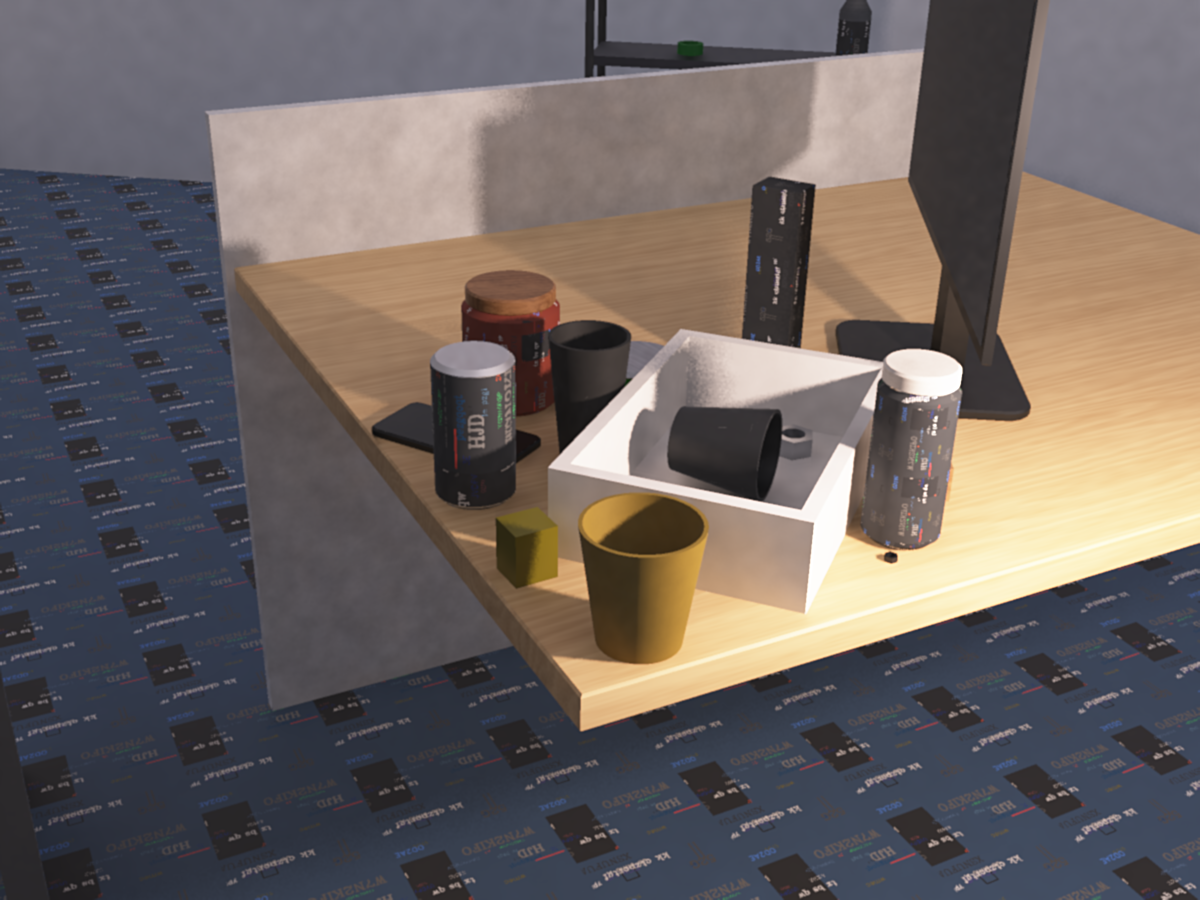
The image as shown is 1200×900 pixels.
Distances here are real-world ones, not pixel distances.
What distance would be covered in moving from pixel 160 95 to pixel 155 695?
264.5cm

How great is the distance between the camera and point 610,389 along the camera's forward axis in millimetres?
1143

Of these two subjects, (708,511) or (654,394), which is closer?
(708,511)

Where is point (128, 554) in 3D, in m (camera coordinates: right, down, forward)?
(-0.766, 0.170, 2.249)

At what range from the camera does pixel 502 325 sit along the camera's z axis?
47.98 inches

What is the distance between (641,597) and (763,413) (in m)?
0.262

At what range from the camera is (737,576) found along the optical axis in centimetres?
99.2

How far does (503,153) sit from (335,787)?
824mm

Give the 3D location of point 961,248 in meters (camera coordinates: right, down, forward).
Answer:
(0.313, -0.175, 1.201)

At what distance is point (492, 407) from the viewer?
1069mm

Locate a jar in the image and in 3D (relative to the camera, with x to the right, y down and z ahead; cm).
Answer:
[517, 327], at (-7.3, -10.8, 122.0)

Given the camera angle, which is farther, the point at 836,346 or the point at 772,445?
the point at 836,346

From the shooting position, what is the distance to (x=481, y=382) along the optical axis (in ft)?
3.463

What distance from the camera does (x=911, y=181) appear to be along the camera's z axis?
5.019 feet

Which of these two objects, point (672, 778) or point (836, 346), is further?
point (672, 778)

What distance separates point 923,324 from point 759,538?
578 millimetres

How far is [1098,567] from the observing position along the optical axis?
1.092 meters

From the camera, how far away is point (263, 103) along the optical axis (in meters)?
4.032
